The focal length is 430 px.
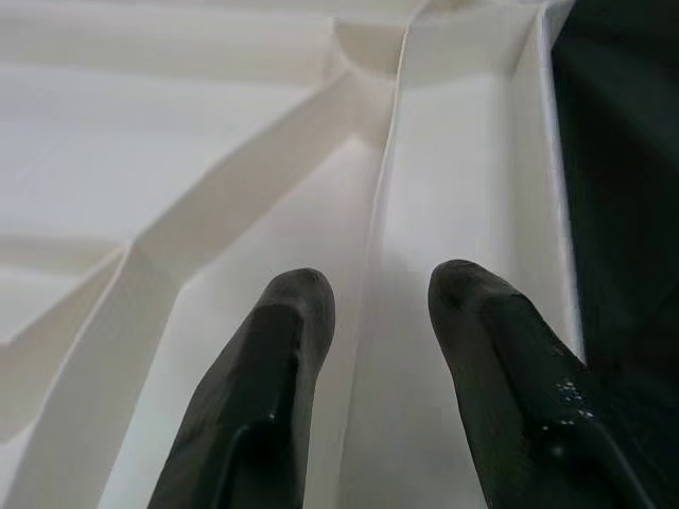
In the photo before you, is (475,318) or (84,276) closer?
(475,318)

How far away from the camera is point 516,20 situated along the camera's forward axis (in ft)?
0.552

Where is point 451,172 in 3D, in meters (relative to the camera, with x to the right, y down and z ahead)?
(0.040, -0.031, 0.161)

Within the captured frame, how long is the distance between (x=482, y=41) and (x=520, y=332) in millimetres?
150

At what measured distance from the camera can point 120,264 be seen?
0.123 m

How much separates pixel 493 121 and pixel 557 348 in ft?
0.435

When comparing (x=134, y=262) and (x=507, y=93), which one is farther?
(x=507, y=93)

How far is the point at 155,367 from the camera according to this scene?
125 mm

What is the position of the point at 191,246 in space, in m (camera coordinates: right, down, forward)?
(-0.049, -0.002, 0.137)

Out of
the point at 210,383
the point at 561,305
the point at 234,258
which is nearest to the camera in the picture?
the point at 210,383

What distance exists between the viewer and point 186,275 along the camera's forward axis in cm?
13.9

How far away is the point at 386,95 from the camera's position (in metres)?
0.158

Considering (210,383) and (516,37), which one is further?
(516,37)

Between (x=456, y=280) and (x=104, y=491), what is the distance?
10.2 cm

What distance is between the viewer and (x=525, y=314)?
2.66 inches

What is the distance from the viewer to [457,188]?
0.513 feet

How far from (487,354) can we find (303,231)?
0.300 feet

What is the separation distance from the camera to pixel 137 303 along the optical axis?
12.2 centimetres

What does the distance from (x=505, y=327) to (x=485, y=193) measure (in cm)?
9.5

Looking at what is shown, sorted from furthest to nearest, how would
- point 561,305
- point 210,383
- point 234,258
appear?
point 234,258, point 561,305, point 210,383

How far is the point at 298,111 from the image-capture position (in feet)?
0.499

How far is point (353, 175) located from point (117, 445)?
113mm

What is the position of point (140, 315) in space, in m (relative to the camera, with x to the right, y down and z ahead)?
(-0.059, 0.018, 0.123)
